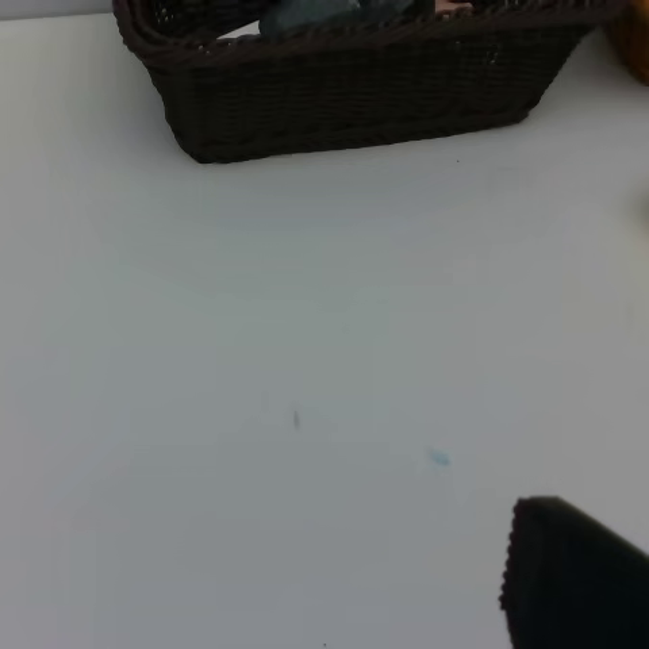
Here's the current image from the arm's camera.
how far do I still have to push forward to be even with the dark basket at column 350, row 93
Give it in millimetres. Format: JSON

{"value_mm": 368}

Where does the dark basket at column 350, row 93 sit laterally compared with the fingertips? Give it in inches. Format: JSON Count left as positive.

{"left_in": -2.7}

